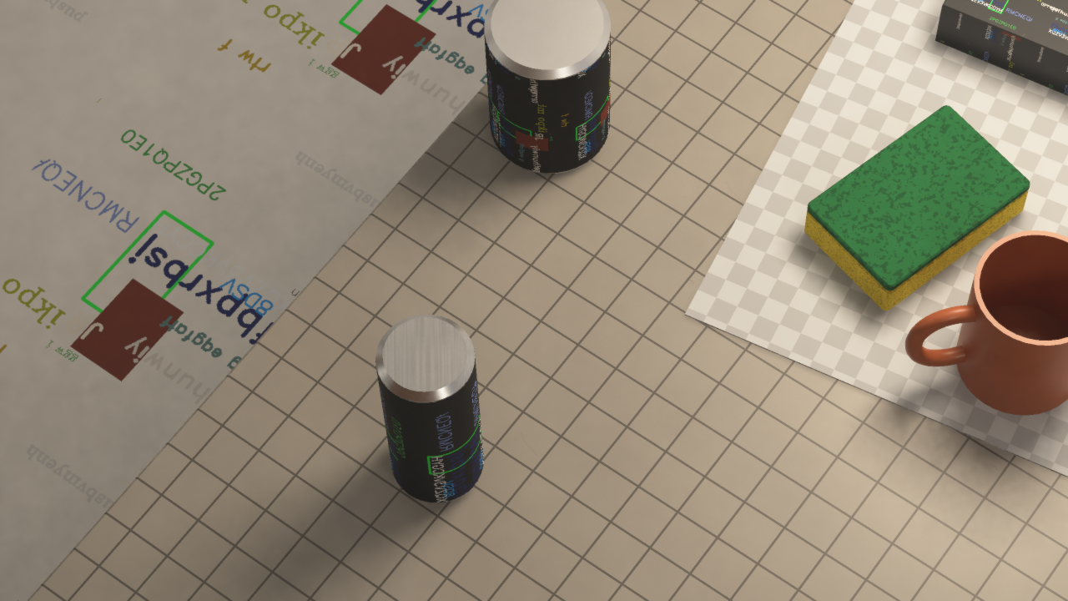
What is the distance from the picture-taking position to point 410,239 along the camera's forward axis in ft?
5.16

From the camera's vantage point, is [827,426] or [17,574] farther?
[17,574]

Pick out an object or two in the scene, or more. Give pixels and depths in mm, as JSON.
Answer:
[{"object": "mug", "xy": [1025, 308], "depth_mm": 1535}, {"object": "can", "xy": [430, 407], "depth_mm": 1379}]

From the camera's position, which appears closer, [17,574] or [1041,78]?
[1041,78]

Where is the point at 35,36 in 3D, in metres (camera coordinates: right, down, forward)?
(-0.503, -0.267, 2.628)

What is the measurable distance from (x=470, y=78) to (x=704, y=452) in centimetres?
114.7

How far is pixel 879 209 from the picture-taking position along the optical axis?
1540 mm

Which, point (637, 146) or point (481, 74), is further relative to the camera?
point (481, 74)

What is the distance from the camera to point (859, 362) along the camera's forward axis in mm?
1524

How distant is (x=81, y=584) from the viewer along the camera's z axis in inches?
57.73

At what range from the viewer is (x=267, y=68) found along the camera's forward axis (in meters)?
2.60

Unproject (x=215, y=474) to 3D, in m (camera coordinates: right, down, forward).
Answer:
(-0.183, 0.100, 1.498)

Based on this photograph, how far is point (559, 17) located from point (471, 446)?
0.26 meters

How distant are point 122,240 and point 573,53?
109.1 centimetres

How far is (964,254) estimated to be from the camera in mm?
1556

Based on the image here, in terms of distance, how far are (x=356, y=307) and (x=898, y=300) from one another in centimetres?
32.1

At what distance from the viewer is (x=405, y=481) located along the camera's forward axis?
147.0cm

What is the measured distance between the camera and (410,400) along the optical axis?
137.3cm
